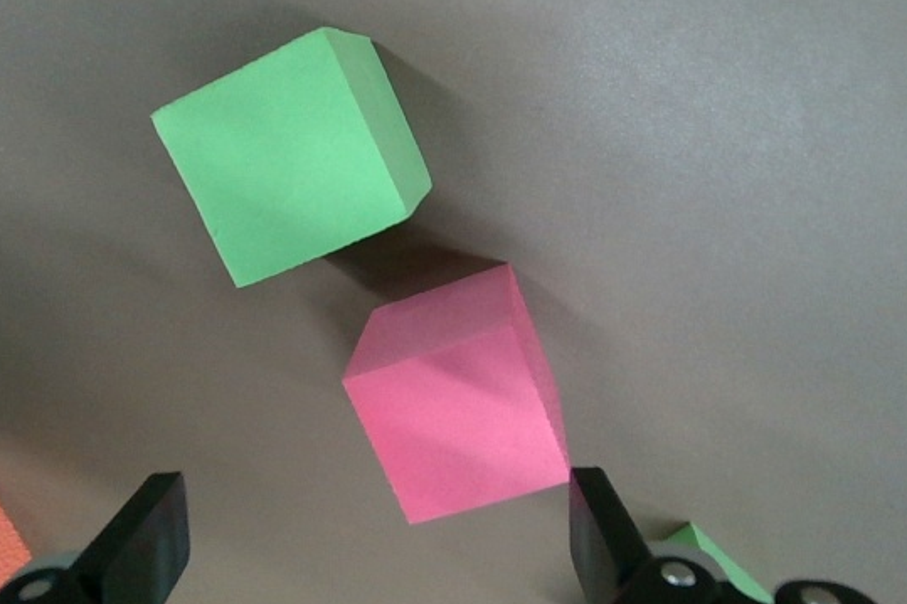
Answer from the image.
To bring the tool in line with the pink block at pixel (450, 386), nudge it right.
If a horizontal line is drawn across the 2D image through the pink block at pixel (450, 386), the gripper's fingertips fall below it.
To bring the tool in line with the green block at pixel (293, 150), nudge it left.
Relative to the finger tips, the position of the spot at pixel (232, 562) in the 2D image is lower.
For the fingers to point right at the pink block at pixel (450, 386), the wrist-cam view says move up.
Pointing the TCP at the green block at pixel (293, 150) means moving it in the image up.
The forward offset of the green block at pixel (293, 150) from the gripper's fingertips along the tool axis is 33 mm.
